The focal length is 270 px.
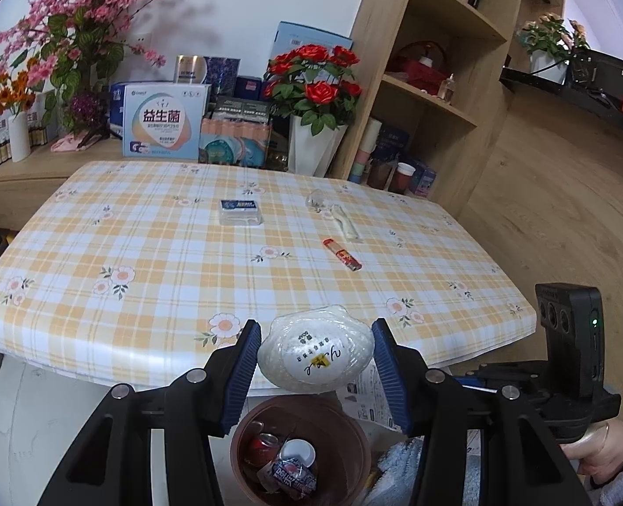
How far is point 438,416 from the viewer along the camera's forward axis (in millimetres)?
56

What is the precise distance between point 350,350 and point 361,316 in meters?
0.284

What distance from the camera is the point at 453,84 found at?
70.2cm

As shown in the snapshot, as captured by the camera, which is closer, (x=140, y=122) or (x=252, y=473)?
(x=252, y=473)

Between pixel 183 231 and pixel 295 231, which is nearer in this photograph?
pixel 183 231

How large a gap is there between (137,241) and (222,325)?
0.216 m

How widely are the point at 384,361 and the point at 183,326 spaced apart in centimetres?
27.1

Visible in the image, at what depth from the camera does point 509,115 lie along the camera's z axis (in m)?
0.696

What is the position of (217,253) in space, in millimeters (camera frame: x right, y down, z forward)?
(-148, 1, 409)

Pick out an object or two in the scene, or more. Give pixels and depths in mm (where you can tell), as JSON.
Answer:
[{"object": "clear wrapper", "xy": [347, 226]}, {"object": "white shell-shaped packet", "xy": [316, 349], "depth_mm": 111}, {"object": "red stick wrapper", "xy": [343, 255], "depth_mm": 489}, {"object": "table", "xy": [150, 244], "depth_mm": 381}, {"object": "brown bin", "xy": [351, 441], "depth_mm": 454}, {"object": "small blue-lidded box", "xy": [240, 212], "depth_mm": 476}]

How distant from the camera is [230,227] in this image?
0.473 metres

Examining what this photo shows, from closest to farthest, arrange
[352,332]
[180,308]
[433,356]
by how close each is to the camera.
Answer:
[352,332]
[180,308]
[433,356]

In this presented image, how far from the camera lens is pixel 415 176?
3.233ft

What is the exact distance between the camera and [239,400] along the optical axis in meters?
0.081

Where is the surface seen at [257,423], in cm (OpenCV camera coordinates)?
(-11.6, 36.1, 48.2)

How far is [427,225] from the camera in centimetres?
73.3

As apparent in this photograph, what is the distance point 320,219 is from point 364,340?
18.96 inches

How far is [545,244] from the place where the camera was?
1.973ft
